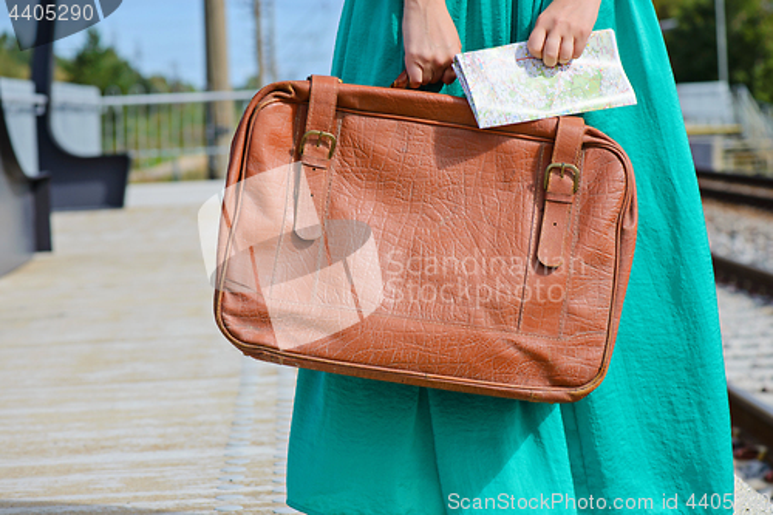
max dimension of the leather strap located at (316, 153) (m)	0.2
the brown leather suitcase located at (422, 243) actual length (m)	0.4
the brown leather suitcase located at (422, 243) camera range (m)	1.2
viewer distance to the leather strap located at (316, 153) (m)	1.2
